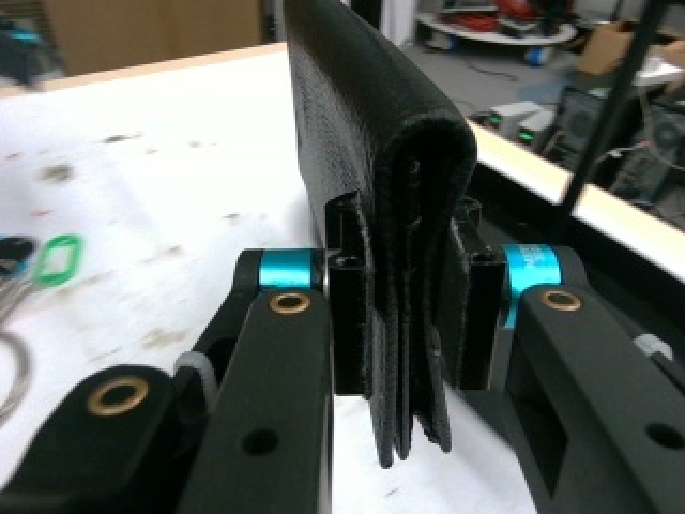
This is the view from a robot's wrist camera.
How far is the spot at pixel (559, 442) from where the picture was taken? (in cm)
Estimated at 7 cm.
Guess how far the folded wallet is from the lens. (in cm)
The depth is 9 cm.
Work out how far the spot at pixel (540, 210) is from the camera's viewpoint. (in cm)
Maybe 33 cm.
